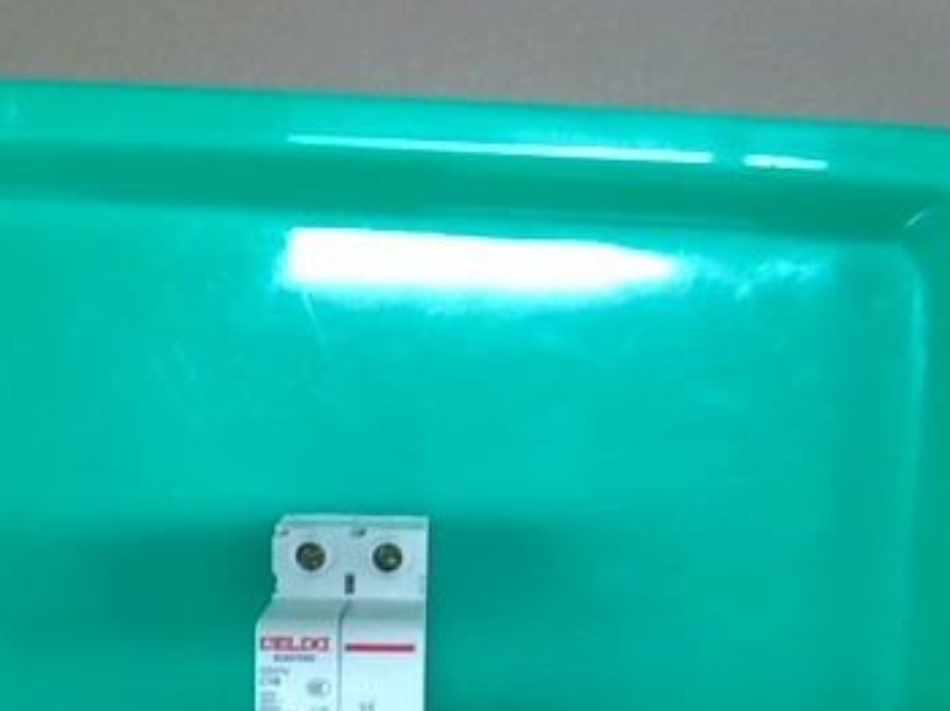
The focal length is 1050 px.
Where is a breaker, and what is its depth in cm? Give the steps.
Location: (343, 622)
Endpoints: (256, 683), (422, 683)
Apparent size = 422 - 256 = 166 px
Physical size ≈ 3.5 cm
Distance from the camera = focal length × physical size / apparent size = 1050 × 3.5 / 166 = 22.1 cm
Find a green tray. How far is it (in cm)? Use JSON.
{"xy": [704, 383], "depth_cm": 28.5}
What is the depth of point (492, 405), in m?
0.284
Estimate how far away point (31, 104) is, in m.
0.247
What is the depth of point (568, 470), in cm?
28.6
